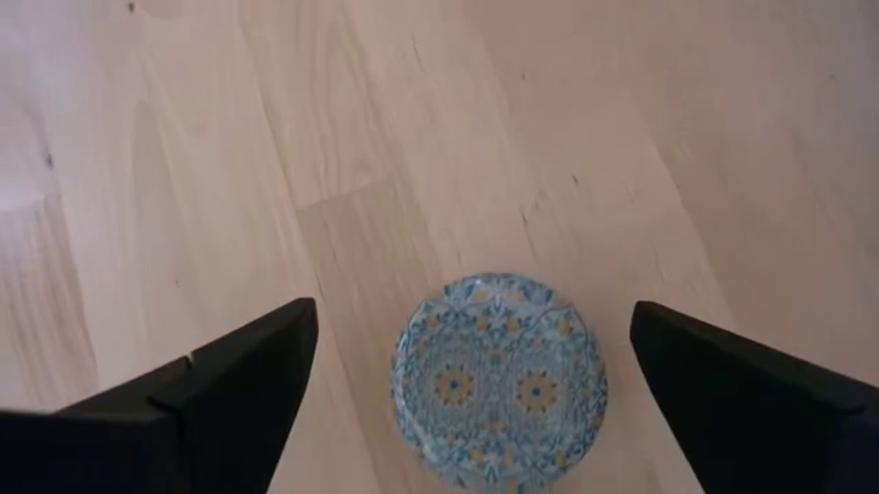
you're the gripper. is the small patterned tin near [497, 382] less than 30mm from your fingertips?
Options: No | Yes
Yes
